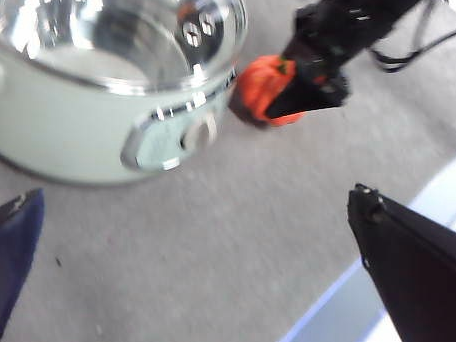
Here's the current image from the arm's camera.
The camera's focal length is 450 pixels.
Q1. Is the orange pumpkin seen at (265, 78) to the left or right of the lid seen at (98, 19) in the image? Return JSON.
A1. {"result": "right"}

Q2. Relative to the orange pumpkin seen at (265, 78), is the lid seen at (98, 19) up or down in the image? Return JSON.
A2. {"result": "up"}

